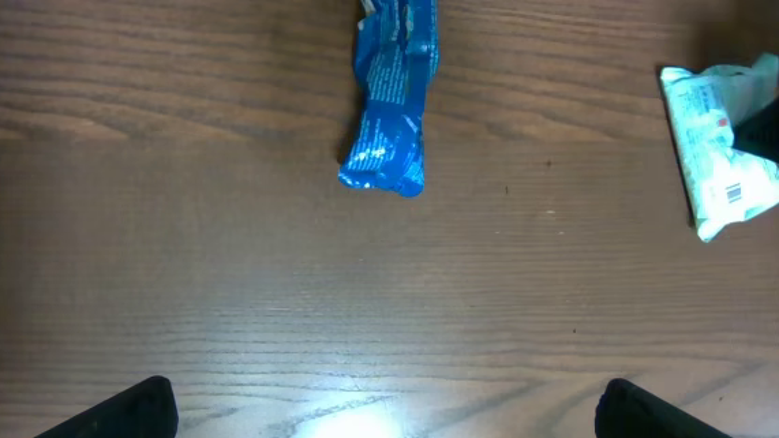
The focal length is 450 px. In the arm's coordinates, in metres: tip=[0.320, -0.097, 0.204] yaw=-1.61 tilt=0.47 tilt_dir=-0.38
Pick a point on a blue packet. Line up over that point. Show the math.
Blue packet: at (397, 40)
Going straight down, the gripper lands at: (330, 289)
Offset right in the image ≈ 0.039 m
Offset up in the image ≈ 0.162 m
Image right, in the arm's axes = (cos(yaw), sin(yaw)) = (cos(-1.61), sin(-1.61)) = (-0.039, -0.999)
Image up, in the arm's axes = (-sin(yaw), cos(yaw)) = (0.999, -0.039)
Move = offset right * image right + offset up * image up = 0.039 * (-0.039, -0.999) + 0.162 * (0.999, -0.039) = (0.160, -0.045) m
Target = tip + move = (0.320, -0.097) + (0.160, -0.045) = (0.480, -0.142) m
Length of the move = sqrt(0.160^2 + (-0.045)^2) = 0.166 m
Lined up already (within 0.02 m)? 0.166 >= 0.02, so no
